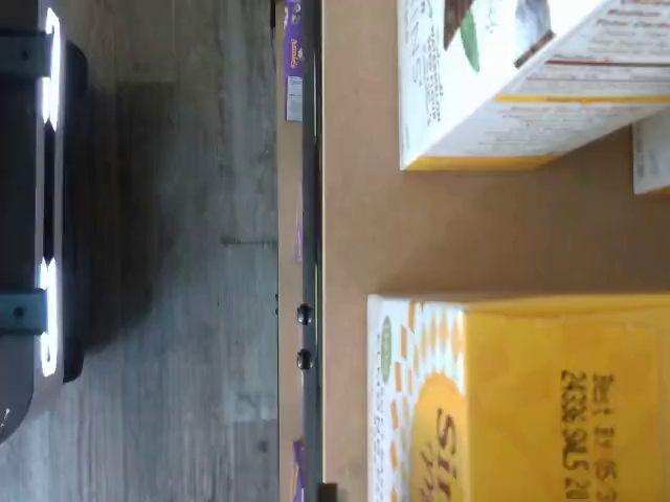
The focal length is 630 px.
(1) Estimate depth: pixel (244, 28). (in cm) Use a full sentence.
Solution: The range from the camera to pixel (244, 28) is 99.2cm.
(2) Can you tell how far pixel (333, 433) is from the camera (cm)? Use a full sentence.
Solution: Pixel (333, 433) appears at a camera distance of 23.5cm.
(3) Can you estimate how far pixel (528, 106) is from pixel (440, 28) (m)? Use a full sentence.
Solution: distance from pixel (440, 28) to pixel (528, 106) is roughly 0.040m
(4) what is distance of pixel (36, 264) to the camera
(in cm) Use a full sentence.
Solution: From the lens, pixel (36, 264) is about 60.8cm away.
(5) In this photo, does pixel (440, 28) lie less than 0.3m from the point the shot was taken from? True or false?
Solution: true
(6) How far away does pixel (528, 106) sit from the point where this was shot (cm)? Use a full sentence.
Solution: The camera sees pixel (528, 106) at a depth of 15.5cm.
